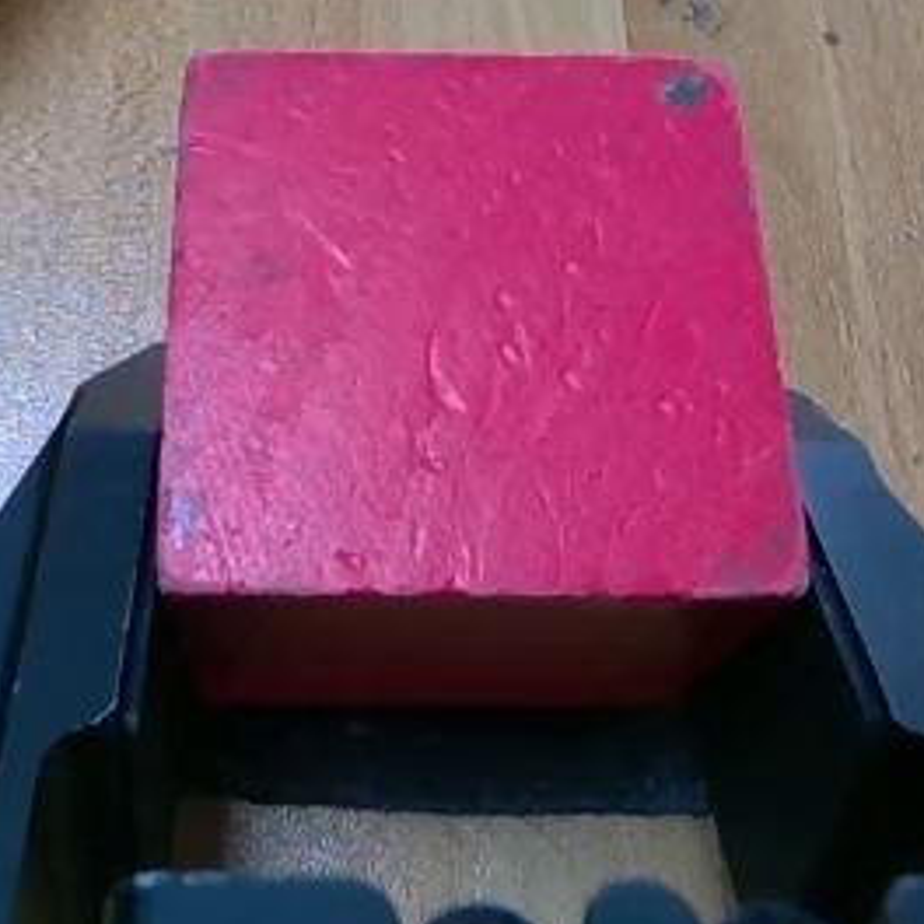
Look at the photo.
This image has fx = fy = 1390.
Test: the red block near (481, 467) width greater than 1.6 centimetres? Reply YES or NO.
YES
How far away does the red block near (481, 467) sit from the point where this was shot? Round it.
Close to 9 centimetres.
